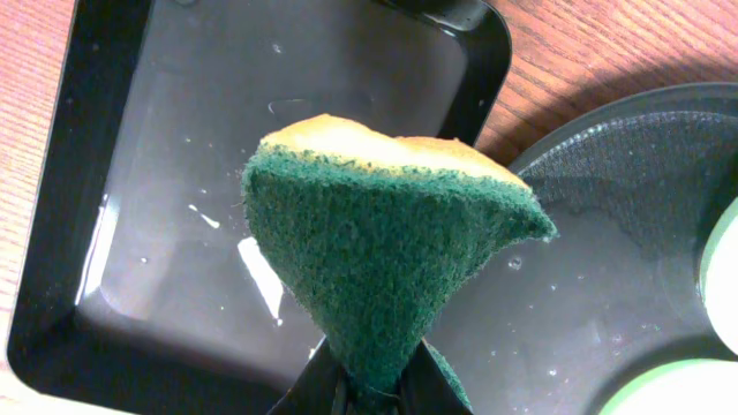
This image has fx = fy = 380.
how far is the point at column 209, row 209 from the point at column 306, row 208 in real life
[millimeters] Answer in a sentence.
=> The distance from the point at column 306, row 208 to the point at column 209, row 209 is 181 millimeters.
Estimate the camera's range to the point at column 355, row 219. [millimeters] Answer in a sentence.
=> The point at column 355, row 219 lies at roughly 63 millimeters from the camera.
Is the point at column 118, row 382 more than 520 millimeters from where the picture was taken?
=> No
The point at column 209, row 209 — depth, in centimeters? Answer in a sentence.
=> The estimated depth of the point at column 209, row 209 from the camera is 22.3 centimeters.
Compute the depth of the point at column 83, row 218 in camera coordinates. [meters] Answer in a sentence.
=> From the viewpoint of this photo, the point at column 83, row 218 is 0.209 meters away.
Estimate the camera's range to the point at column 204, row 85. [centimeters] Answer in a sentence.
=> The point at column 204, row 85 sits 20.5 centimeters from the camera.
